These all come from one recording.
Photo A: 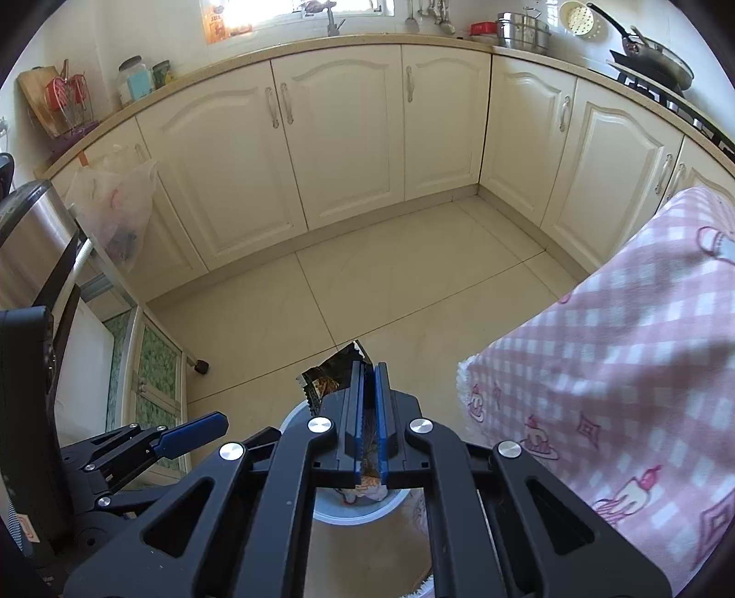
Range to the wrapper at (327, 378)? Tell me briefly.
Around 0.148 meters.
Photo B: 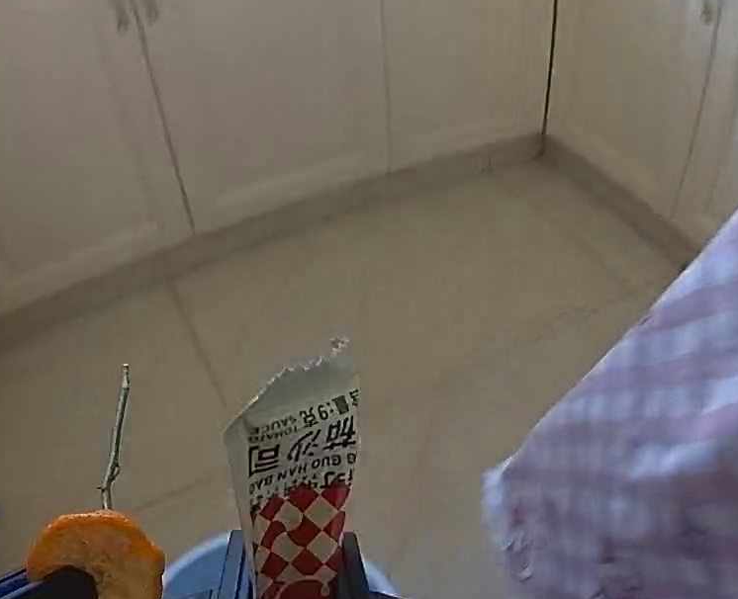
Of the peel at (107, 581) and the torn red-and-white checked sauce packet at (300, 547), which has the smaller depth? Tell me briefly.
I'd say the torn red-and-white checked sauce packet.
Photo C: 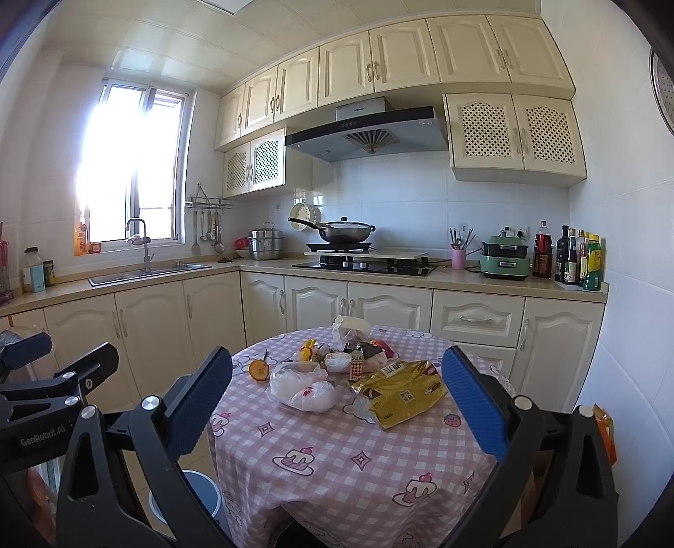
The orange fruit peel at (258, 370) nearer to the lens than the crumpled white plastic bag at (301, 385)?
no
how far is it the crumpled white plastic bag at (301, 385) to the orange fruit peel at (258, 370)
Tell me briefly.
Somewhere around 0.122 meters.
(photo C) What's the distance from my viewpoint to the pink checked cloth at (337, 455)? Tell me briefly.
About 0.273 meters from the camera.
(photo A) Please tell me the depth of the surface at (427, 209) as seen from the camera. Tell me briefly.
1.255 meters or so.
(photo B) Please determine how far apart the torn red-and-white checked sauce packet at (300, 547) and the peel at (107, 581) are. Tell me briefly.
0.086 meters
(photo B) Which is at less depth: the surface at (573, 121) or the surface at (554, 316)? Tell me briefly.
Pretty sure it's the surface at (554, 316).
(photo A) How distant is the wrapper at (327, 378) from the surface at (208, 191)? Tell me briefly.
Roughly 0.893 meters in a straight line.
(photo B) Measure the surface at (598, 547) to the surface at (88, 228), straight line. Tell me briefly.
About 1.001 meters.
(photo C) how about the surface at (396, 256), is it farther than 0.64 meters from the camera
yes
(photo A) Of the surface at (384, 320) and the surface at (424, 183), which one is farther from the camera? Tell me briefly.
Probably the surface at (424, 183).
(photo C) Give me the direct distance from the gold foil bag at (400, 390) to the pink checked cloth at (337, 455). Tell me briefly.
It's about 0.150 meters.
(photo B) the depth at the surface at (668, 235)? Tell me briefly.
About 1.185 meters.
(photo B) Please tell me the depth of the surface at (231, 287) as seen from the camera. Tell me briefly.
That's 1.155 meters.
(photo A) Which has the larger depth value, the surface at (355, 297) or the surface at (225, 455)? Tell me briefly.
The surface at (355, 297).
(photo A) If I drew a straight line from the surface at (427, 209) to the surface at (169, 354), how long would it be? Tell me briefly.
The distance is about 1.187 meters.
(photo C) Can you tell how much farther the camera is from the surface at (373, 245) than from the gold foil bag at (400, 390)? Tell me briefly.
Around 1.392 meters, I think.
